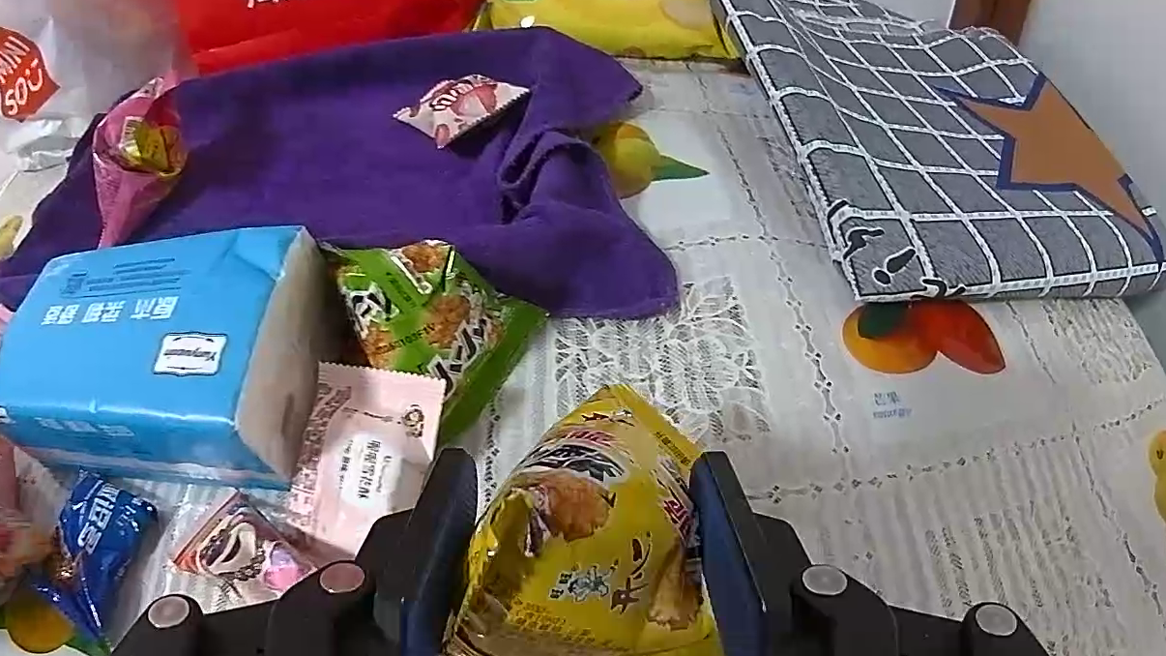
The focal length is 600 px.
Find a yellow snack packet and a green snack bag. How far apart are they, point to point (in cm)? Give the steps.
Yellow snack packet: at (605, 546), depth ≈ 9.1 cm
Green snack bag: at (432, 323), depth ≈ 19.0 cm
Gap across the image ≈ 6.3 cm
Depth gap = 19.0 - 9.1 = 9.9 cm
Distance = sqrt(gap across the image^2 + depth gap^2) = sqrt(6.3^2 + 9.9^2) = 11.7 cm
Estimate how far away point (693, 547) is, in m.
0.103
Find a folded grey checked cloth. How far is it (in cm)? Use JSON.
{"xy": [947, 132], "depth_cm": 30.4}
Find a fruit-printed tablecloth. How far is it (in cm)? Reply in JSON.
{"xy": [958, 527], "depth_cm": 16.9}
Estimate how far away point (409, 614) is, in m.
0.070
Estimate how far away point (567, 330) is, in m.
0.235
